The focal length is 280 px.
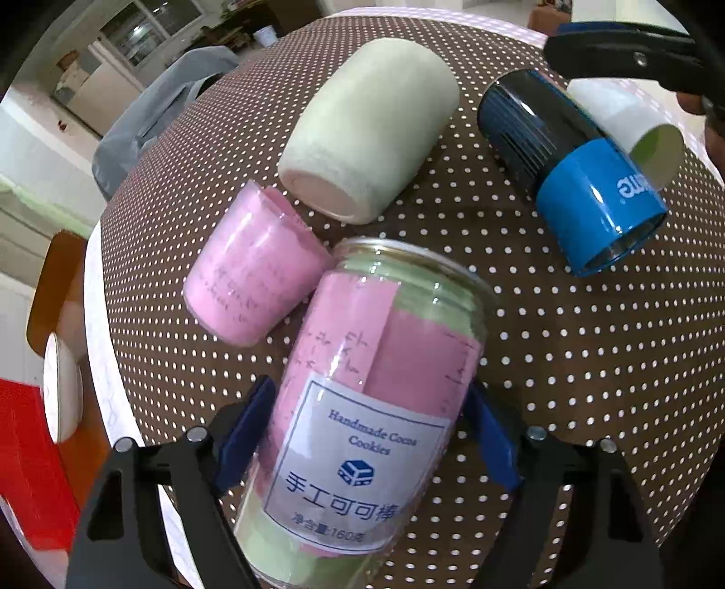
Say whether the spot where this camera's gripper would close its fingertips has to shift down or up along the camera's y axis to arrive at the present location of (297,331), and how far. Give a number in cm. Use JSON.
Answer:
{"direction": "up", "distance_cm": 2.0}

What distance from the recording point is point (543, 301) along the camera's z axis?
113mm

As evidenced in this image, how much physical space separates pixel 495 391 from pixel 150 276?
0.27 metres

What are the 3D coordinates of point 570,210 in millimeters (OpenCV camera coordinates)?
(85, -38, 88)

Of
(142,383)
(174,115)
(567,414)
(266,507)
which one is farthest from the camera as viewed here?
(174,115)

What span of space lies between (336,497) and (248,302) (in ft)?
0.26

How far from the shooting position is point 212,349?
0.15 meters

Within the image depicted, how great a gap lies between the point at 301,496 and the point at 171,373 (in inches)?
5.86

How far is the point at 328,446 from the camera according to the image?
0.07 meters

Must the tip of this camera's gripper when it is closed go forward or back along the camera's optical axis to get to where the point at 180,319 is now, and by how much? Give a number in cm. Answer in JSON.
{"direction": "forward", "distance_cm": 4.0}

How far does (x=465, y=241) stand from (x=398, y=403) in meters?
0.09

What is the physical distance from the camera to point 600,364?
0.316ft

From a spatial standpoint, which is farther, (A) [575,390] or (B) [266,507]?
(A) [575,390]

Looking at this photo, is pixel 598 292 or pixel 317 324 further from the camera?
pixel 598 292

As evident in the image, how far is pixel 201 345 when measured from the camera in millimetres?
158

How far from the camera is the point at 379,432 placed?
70mm

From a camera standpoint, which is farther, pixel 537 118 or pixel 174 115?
pixel 174 115

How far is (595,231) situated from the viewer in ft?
0.26

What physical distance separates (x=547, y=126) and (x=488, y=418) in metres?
0.12

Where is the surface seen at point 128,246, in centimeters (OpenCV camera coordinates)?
(-27.3, -6.5, 23.3)

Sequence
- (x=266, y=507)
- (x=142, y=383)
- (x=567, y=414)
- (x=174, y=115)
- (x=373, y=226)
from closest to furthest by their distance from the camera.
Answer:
1. (x=266, y=507)
2. (x=567, y=414)
3. (x=373, y=226)
4. (x=142, y=383)
5. (x=174, y=115)

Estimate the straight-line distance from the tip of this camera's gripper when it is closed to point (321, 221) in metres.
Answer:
0.09

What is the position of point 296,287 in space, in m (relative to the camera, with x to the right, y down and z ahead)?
(-0.027, -0.006, 0.109)

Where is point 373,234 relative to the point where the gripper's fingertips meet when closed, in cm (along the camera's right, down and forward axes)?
(0.5, -7.0, 1.5)

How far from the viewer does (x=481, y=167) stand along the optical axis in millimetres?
141

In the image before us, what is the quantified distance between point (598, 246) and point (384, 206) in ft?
0.32

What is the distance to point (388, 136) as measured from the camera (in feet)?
0.34
